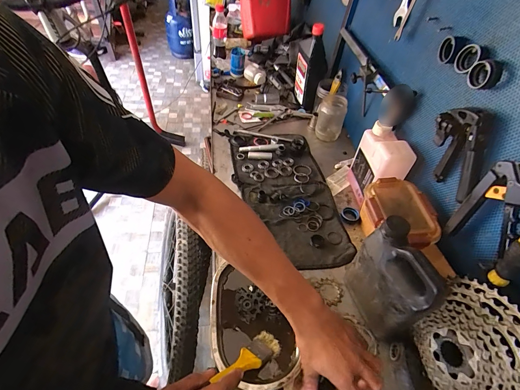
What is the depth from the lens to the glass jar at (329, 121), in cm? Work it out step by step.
Edges: (337, 94), (323, 141)
True span across the line of sight ≈ 14.4 cm
Span in the image = √((337 - 323)² + (141 - 94)²) = 49 px
Focal length ≈ 280 px
Distance from the camera = focal length × true span / span in the image = 280 × 14.4 / 49 = 82.3 cm
